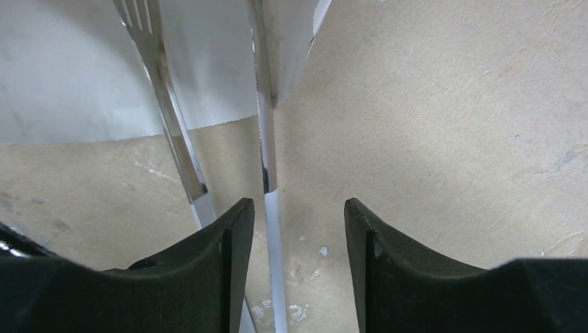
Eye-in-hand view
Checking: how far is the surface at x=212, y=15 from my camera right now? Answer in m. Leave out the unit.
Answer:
0.18
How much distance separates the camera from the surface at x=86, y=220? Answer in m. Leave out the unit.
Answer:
0.20
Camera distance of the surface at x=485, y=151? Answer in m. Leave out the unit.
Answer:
0.19
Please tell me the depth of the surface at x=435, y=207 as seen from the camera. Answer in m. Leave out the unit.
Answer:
0.20
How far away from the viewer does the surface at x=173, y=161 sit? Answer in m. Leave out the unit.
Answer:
0.19
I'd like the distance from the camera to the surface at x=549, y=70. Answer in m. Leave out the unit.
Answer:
0.18
